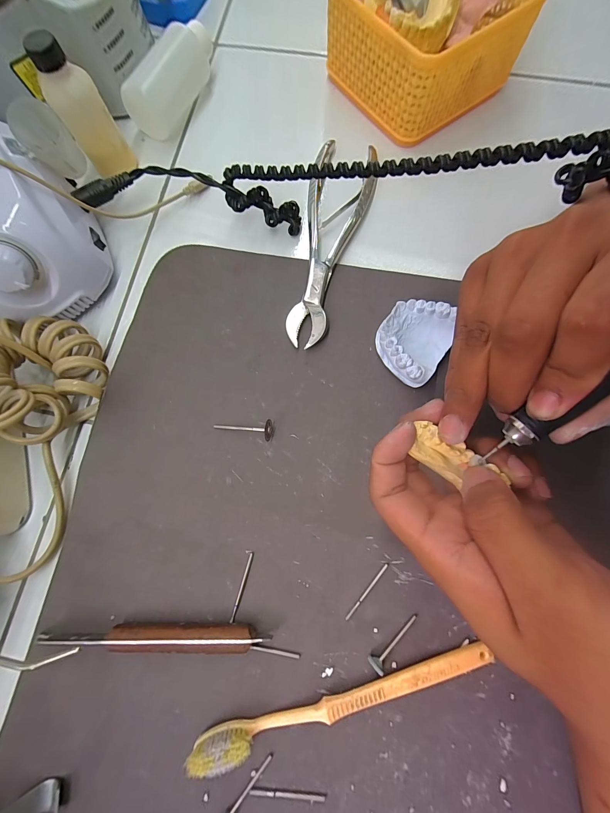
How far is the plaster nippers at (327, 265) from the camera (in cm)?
25.1
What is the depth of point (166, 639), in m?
0.19
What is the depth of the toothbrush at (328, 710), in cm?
18.2
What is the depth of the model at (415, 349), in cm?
22.9
